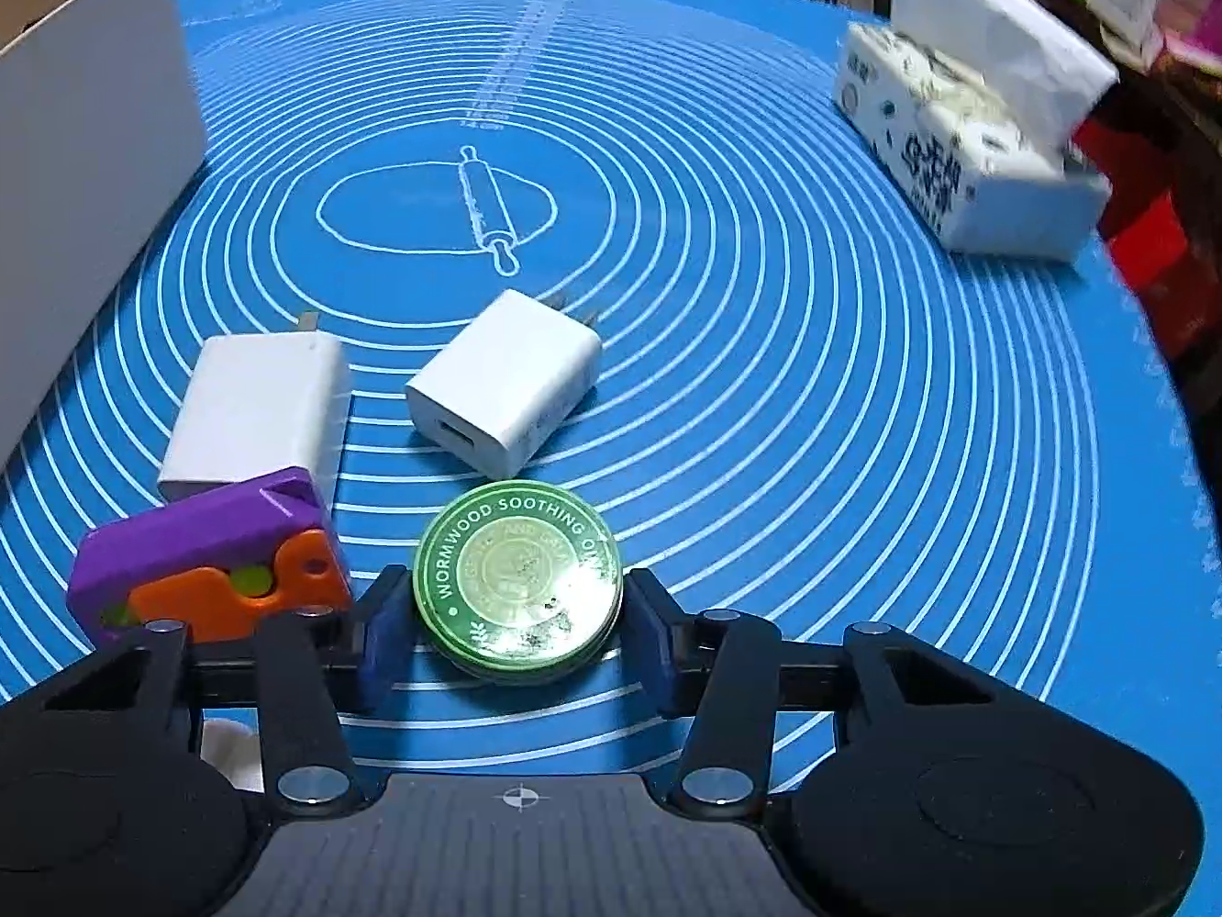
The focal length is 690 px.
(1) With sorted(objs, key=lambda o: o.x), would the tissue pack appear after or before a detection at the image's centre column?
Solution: After.
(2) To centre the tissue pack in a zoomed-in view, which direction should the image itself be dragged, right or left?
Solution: Left.
